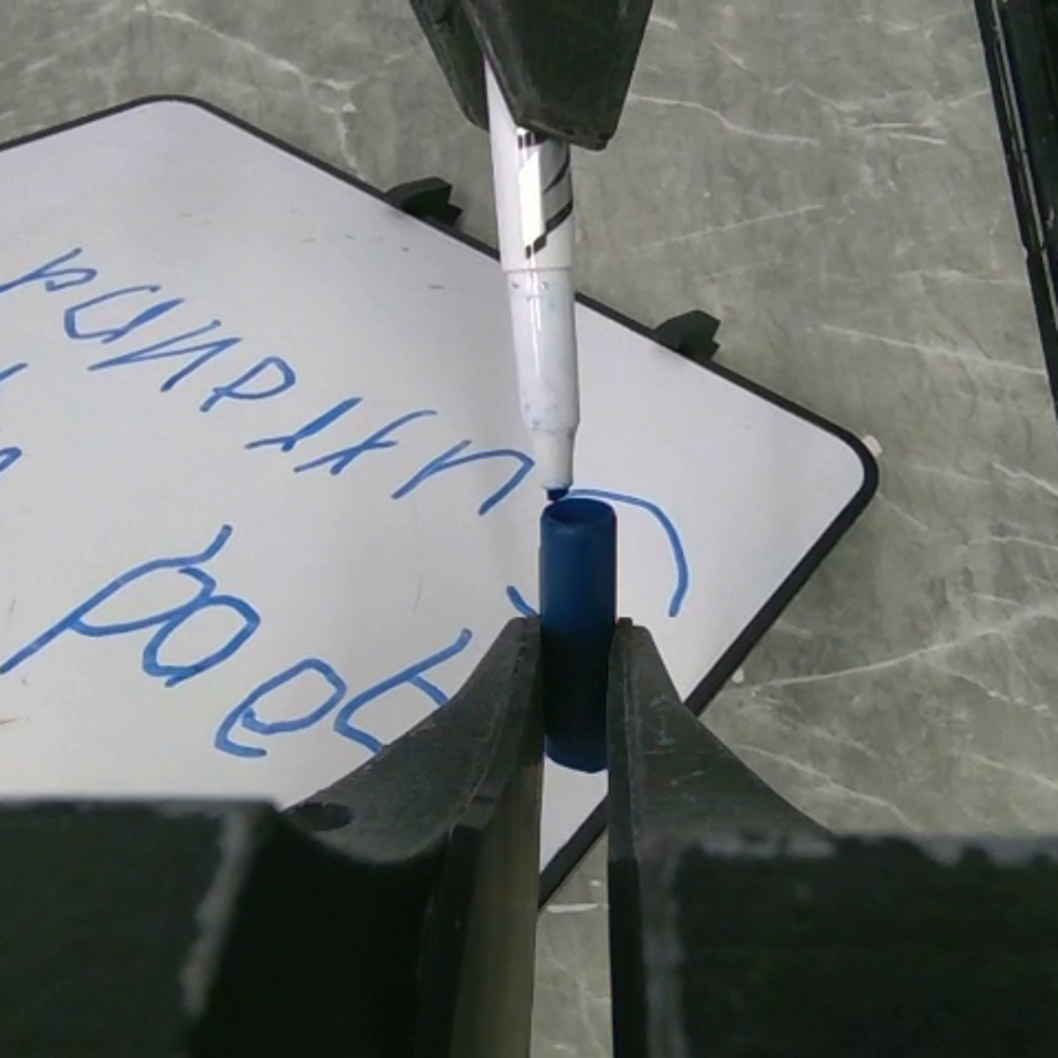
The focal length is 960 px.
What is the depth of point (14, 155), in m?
0.434
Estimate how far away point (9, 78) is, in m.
0.579
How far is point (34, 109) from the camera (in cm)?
56.6
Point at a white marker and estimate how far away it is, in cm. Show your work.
Location: (527, 155)
Opposite edges: (528, 130), (559, 494)
Size in the image = √((559 − 528)² + (494 − 130)²) = 365 px
Physical size ≈ 4.7 cm
Distance from the camera = focal length × physical size ÷ size in the image = 960 × 4.7 ÷ 365 = 12.4 cm
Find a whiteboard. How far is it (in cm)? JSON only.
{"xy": [117, 497], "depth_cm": 30.3}
